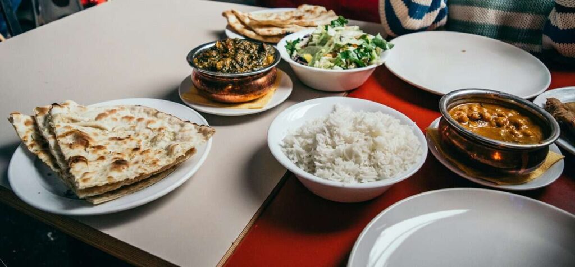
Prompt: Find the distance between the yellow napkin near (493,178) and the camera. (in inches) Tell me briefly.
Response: Close to 19.0in.

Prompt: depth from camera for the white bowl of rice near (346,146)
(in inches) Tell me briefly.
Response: 19.0in, roughly.

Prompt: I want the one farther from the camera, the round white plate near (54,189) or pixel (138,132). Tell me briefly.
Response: Pixel (138,132), by depth.

